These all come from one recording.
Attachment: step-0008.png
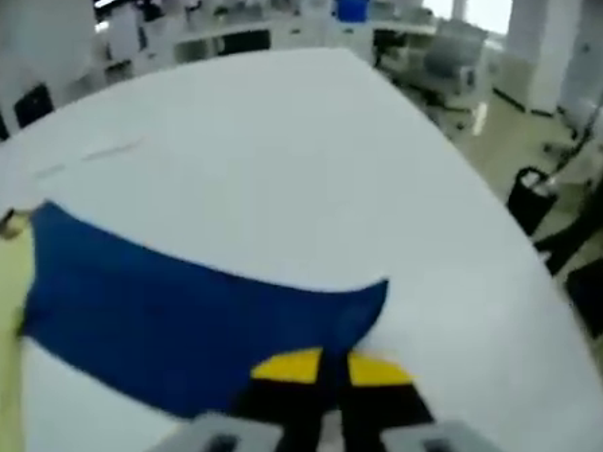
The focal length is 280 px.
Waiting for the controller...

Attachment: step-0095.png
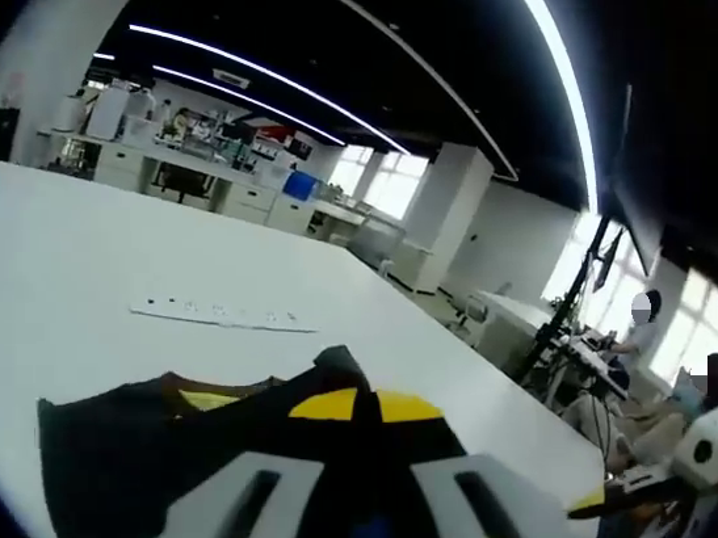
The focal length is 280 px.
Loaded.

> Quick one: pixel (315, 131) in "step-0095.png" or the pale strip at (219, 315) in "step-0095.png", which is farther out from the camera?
pixel (315, 131) in "step-0095.png"
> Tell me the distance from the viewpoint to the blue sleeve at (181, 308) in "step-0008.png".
159 mm
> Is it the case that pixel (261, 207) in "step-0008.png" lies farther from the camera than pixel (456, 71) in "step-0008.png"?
no
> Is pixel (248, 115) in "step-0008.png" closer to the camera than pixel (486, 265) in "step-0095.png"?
yes
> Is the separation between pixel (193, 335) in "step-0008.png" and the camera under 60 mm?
no
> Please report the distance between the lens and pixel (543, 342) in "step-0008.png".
131 mm
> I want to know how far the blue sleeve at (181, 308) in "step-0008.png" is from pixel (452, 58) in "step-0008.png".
2376 mm
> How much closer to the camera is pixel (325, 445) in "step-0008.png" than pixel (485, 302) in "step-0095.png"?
1972 mm
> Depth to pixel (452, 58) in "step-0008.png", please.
1678 mm
